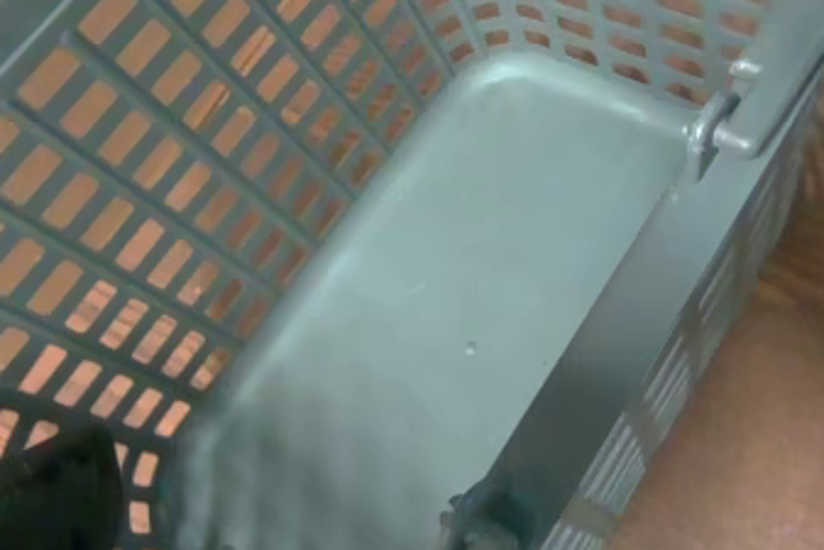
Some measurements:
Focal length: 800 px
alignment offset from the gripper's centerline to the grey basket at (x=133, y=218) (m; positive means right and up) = (-0.172, -0.116)
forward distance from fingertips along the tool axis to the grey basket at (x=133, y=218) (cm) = 26.2
